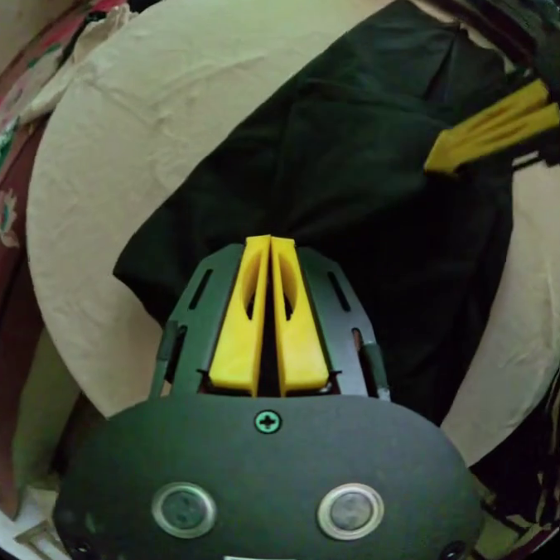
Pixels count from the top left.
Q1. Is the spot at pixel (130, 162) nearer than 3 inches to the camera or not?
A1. nope

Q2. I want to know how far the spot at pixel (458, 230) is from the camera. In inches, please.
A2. 6.7 inches

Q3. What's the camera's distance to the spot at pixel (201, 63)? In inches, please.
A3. 7.9 inches

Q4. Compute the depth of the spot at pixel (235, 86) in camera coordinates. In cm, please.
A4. 19.7 centimetres

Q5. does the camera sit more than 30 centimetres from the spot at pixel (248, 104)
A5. nope

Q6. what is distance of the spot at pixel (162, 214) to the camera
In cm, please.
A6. 17.0 centimetres

